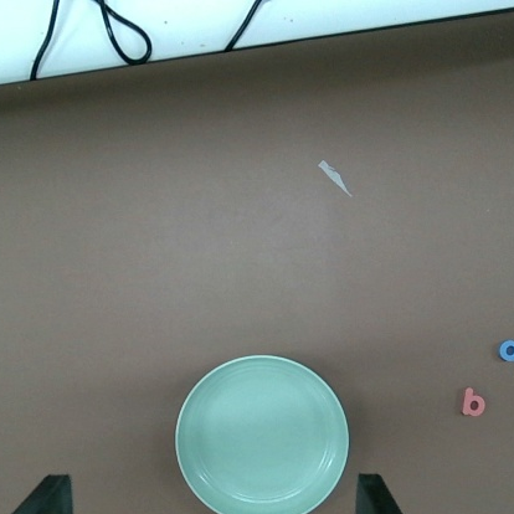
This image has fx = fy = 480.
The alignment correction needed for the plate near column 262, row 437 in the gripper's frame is 1.2 inches right and 5.2 inches down.
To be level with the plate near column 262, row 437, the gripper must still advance 15.5 inches.
